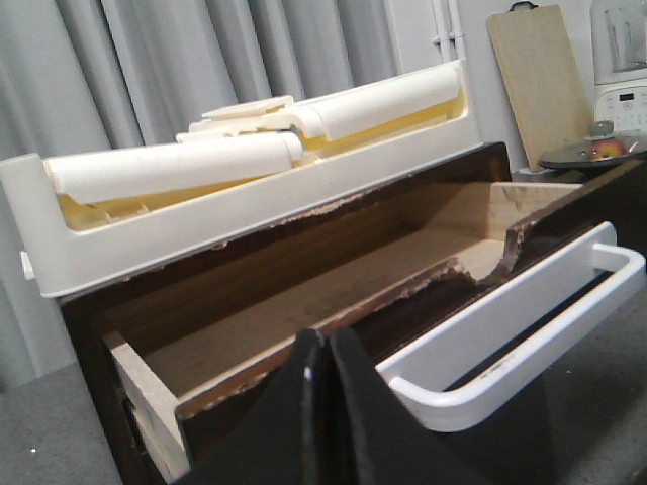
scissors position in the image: Not in this picture
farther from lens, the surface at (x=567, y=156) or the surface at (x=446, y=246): surface at (x=567, y=156)
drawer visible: Yep
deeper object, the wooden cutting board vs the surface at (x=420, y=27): wooden cutting board
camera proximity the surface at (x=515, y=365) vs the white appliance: surface at (x=515, y=365)
